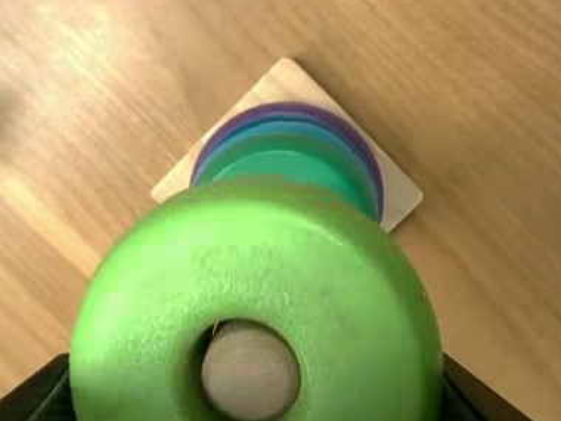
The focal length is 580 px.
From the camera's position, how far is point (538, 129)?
0.258 meters

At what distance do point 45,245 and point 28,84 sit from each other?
7.7 cm

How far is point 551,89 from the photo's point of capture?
0.834 ft

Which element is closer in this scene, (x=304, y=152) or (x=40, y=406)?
(x=40, y=406)

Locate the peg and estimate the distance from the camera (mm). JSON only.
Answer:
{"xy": [250, 374], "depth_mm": 85}

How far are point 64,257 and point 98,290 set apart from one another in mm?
205

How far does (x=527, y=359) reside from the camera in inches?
11.07

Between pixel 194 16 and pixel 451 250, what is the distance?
158 millimetres

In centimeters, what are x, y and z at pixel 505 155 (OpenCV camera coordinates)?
(10.0, -2.5, 26.0)

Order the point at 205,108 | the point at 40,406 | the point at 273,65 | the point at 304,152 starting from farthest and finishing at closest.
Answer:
the point at 205,108
the point at 273,65
the point at 304,152
the point at 40,406

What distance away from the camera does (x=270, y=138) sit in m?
0.176

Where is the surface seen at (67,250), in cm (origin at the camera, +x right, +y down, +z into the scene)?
(-10.2, 1.9, 27.2)

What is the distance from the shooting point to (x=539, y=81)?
0.253 metres

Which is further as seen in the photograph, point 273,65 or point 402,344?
point 273,65

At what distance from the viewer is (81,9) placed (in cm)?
24.8

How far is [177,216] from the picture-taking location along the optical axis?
0.083m

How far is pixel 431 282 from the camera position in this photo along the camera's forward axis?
27.4 centimetres

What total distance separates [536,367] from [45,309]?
0.782 ft
